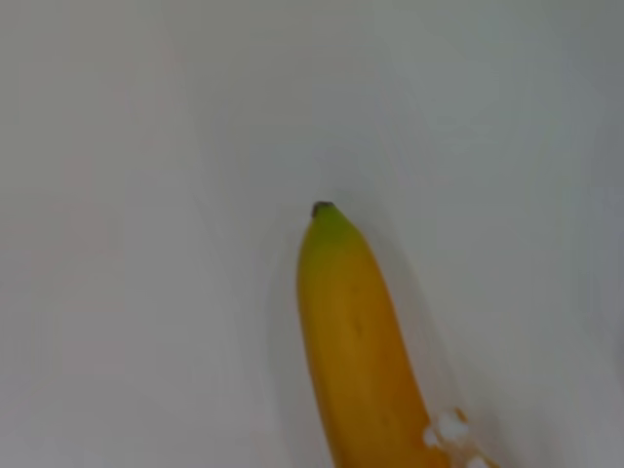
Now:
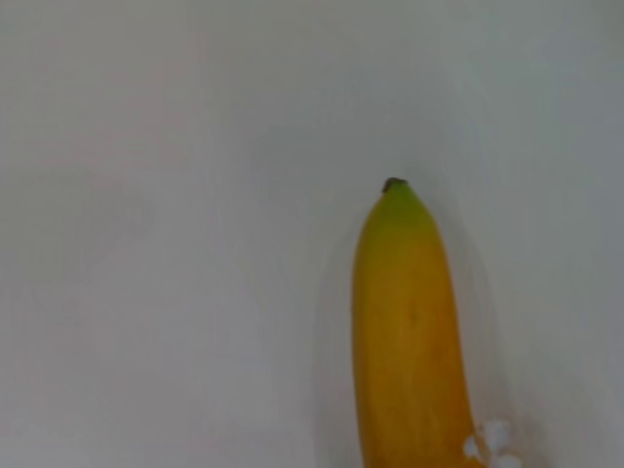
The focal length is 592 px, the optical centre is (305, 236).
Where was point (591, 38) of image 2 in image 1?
[527, 63]
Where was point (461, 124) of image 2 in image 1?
[409, 144]
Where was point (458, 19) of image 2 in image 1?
[405, 47]
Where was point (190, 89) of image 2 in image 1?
[154, 113]
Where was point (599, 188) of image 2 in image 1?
[535, 203]
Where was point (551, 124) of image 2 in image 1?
[491, 144]
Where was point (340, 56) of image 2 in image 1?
[296, 81]
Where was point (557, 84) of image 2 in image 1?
[496, 106]
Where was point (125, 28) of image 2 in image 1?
[91, 56]
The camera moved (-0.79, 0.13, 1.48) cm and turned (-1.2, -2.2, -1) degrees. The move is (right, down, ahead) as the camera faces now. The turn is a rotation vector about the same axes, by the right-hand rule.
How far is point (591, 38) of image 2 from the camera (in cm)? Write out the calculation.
Same point in image 1: (527, 63)
Lens distortion: small
Corrected for the turn = (527, 63) rotated by (1.2, 2.2, 1) degrees = (558, 51)
Parallax in x = 558 − 591 = -33 px
Pixels from centre = 558 − 305 = 253 px
Depth = (focal length × move right − pixels from centre × move ahead) / parallax = (592 × (-0.79) − 253 × 1.48) / (-33) = (-467.68 − 374.44) / (-33) = -842.12 / (-33) = 25.5 cm
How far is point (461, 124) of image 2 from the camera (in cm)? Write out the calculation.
Same point in image 1: (409, 144)
Lens distortion: small
Corrected for the turn = (409, 144) rotated by (1.2, 2.2, 1) degrees = (435, 133)
Parallax in x = 435 − 461 = -26 px
Pixels from centre = 435 − 305 = 130 px
Depth = (focal length × move right − pixels from centre × move ahead) / parallax = (592 × (-0.79) − 130 × 1.48) / (-26) = (-467.68 − 192.4) / (-26) = -660.08 / (-26) = 25.4 cm
